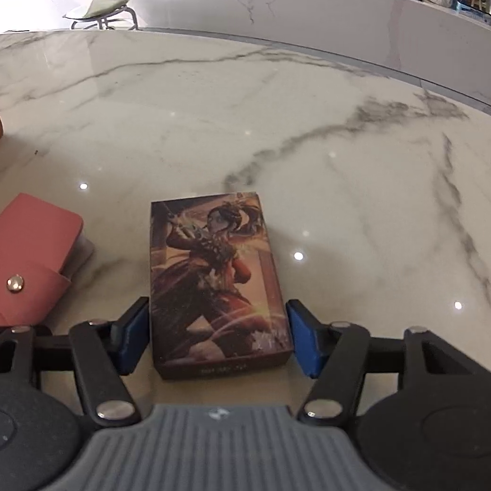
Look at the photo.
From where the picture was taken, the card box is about 5.2 inches away.
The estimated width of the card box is 1.9 inches.
